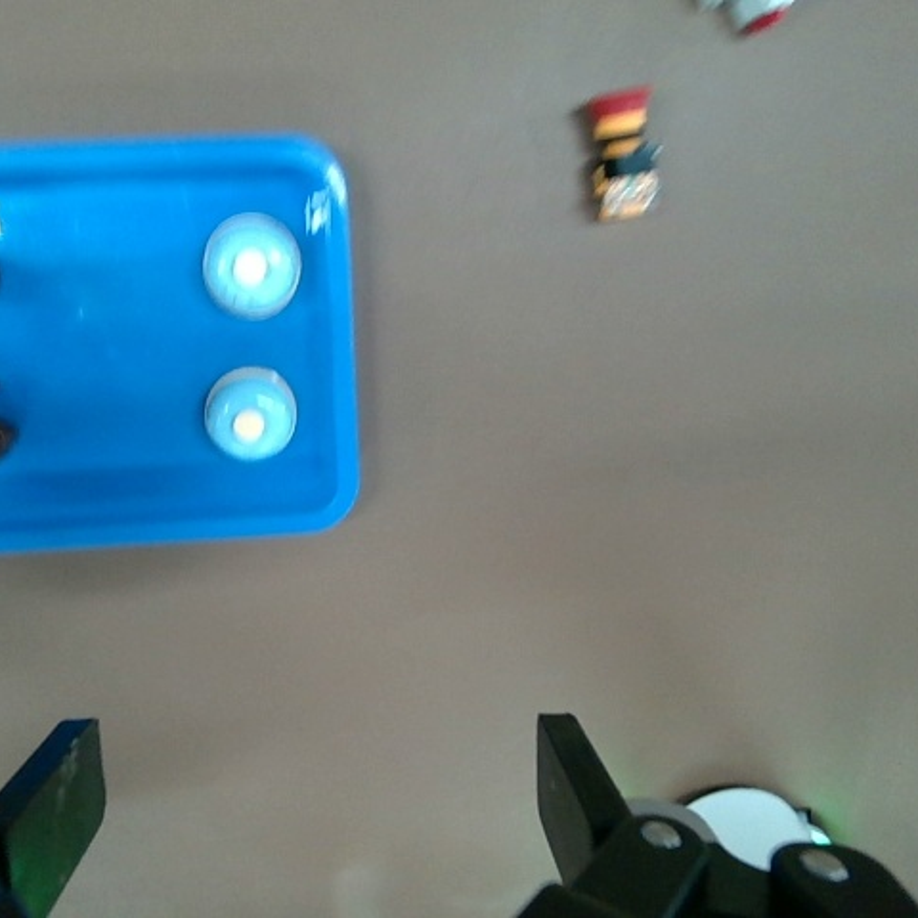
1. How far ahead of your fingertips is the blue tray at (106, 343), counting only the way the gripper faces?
360 mm
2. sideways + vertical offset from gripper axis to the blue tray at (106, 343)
166 mm left / 101 mm up
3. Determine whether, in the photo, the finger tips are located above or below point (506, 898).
above
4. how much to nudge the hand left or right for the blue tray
166 mm left
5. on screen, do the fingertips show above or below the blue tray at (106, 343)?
below
